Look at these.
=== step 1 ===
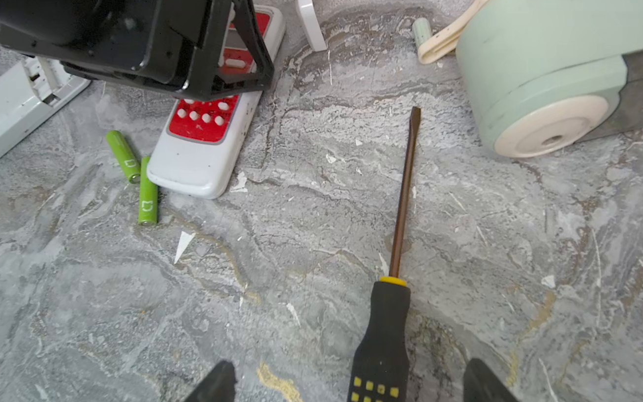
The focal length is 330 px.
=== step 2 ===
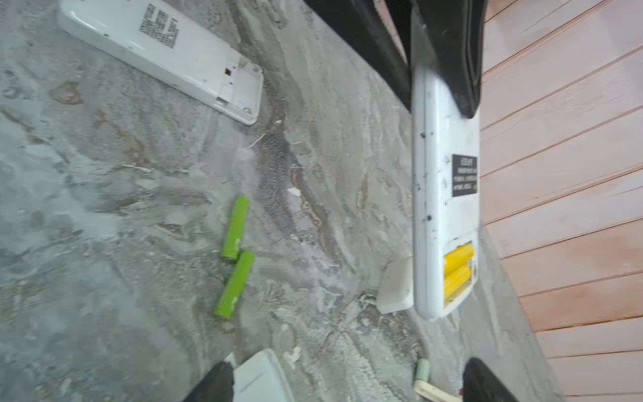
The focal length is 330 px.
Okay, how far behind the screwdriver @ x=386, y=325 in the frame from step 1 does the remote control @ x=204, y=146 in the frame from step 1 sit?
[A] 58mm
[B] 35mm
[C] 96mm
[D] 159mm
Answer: [A]
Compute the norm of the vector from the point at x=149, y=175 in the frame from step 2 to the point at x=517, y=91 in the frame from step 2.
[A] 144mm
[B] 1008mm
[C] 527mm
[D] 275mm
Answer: [C]
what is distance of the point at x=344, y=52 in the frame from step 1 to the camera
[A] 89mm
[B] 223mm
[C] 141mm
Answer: [B]
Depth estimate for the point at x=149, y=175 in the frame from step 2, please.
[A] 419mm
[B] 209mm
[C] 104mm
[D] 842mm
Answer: [B]
